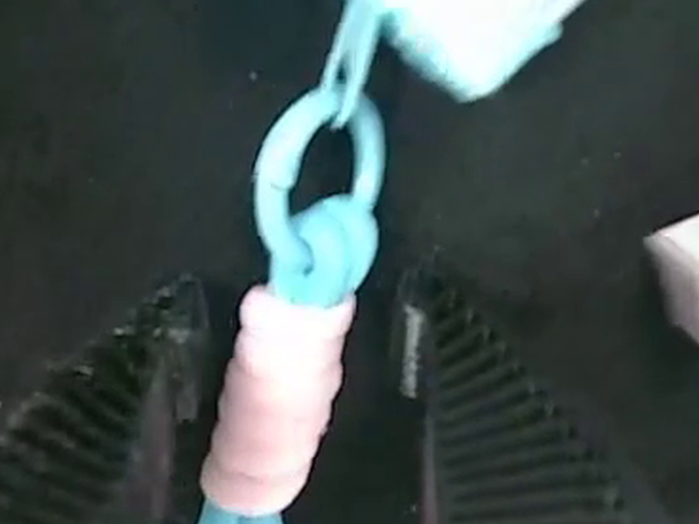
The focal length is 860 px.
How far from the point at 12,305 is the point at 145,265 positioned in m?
0.020

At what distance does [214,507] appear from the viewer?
0.130m

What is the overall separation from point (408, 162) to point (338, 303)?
0.86 inches

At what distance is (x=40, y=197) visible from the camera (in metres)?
0.115

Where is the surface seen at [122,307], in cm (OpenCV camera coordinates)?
(-3.2, 0.7, 12.2)

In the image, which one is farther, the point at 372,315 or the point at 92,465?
the point at 372,315

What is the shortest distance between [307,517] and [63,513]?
55mm

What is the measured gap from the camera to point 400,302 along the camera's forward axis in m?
0.121

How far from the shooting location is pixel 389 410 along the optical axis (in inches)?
5.25

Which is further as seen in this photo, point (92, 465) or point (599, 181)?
point (599, 181)

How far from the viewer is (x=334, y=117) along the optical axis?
0.113 meters

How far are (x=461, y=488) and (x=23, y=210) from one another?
0.067 meters

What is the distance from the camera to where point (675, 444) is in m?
0.141

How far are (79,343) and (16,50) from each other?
4.3 cm

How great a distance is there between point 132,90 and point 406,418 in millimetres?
64

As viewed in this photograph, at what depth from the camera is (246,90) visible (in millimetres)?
112

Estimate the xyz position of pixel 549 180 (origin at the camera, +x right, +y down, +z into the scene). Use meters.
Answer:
(0.028, -0.011, 0.122)

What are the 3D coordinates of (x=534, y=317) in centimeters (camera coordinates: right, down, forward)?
(2.7, 0.8, 13.0)

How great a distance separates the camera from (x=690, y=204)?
0.126 m

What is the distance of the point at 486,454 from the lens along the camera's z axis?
0.316ft

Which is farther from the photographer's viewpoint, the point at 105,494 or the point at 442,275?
the point at 442,275
